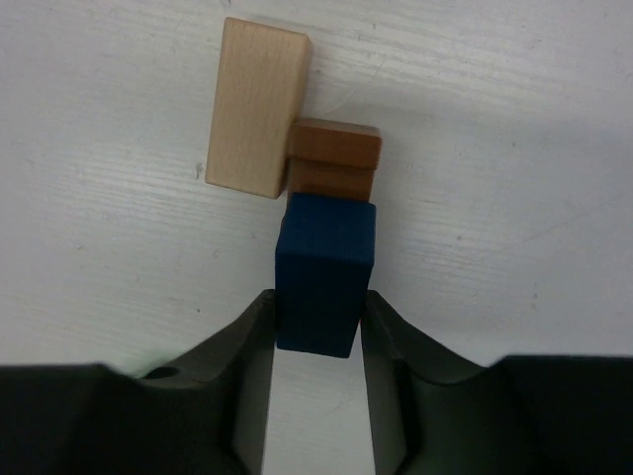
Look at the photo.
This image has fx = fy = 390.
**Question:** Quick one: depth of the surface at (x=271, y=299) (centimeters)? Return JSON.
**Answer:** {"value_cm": 13.1}

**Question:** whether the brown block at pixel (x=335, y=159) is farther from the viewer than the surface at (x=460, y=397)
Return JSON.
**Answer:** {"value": true}

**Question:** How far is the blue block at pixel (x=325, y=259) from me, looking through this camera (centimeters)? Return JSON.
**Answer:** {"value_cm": 12.0}

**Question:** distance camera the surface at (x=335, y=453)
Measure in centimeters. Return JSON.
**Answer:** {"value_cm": 20.8}

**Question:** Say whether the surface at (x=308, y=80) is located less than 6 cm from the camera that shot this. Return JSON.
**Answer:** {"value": false}

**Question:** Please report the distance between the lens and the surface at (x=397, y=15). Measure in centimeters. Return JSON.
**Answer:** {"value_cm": 13.3}

